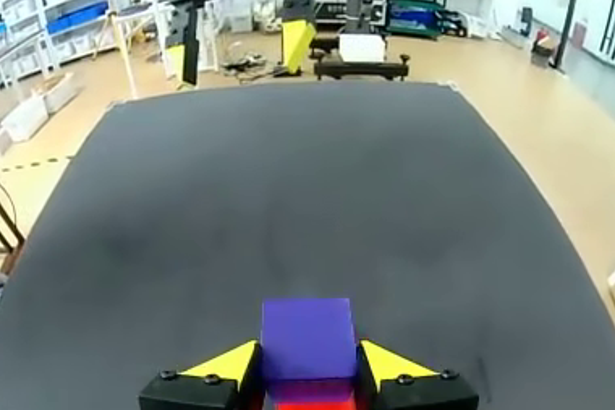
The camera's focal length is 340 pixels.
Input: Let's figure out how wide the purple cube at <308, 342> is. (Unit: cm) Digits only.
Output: 2.9
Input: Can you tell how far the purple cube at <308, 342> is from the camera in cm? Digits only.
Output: 10.2
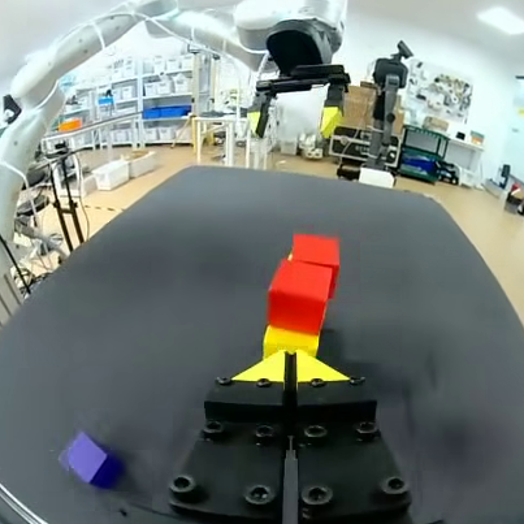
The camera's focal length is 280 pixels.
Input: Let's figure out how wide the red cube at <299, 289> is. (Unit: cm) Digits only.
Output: 3.0
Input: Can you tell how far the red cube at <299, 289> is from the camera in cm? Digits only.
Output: 14.3
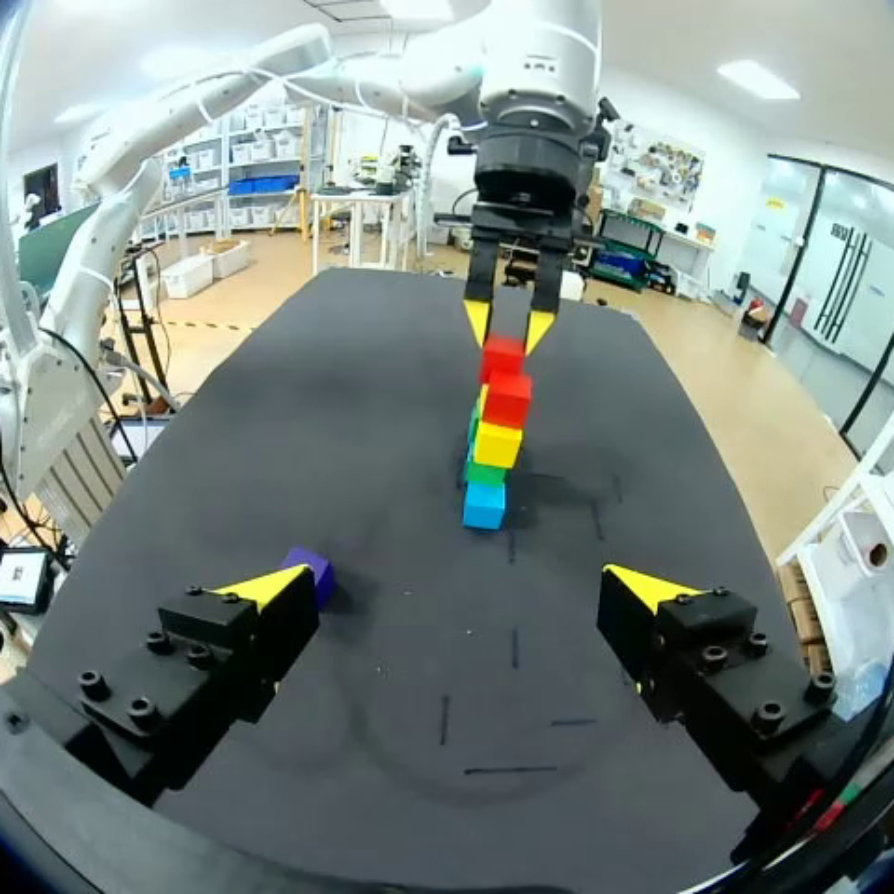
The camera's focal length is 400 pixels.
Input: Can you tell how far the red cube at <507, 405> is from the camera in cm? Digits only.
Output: 27.7
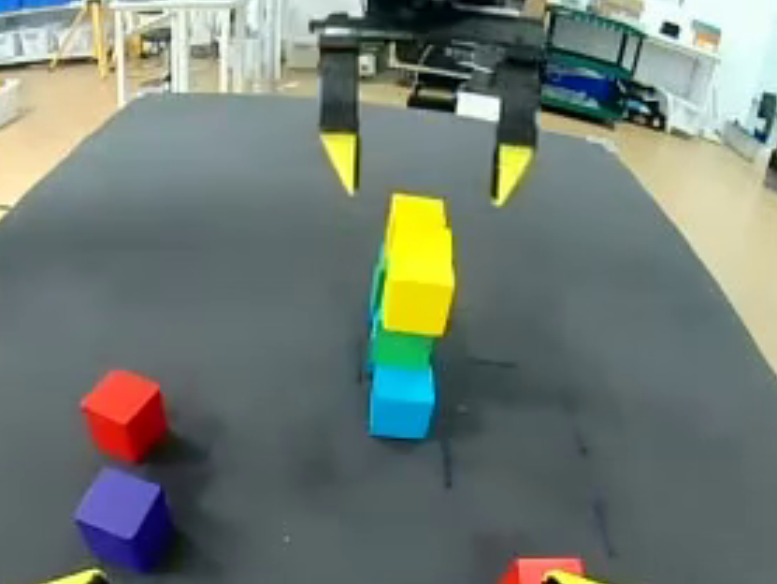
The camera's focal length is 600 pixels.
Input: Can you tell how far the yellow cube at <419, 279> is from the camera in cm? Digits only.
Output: 27.2
